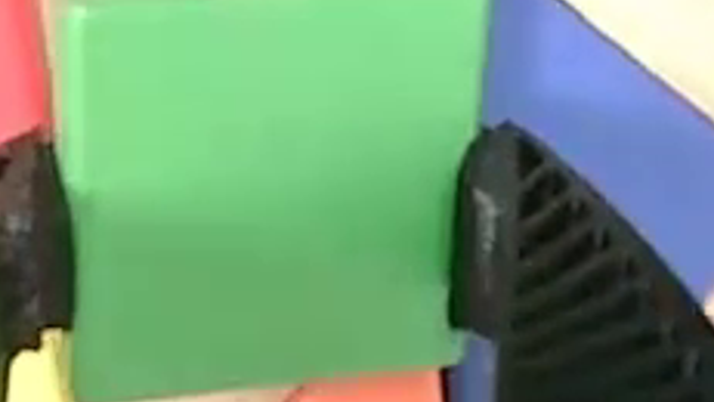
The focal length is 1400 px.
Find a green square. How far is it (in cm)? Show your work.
Location: (270, 128)
Opposite edges: (70, 193), (456, 171)
Span in pixels = √((456 - 70)² + (193 - 171)²) = 387 px
True span ≈ 3.5 cm
Depth = focal length × true span / span in pixels = 1400 × 3.5 / 387 = 12.7 cm
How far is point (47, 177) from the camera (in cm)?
12.2
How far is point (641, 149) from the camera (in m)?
0.137
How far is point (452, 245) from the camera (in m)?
0.128
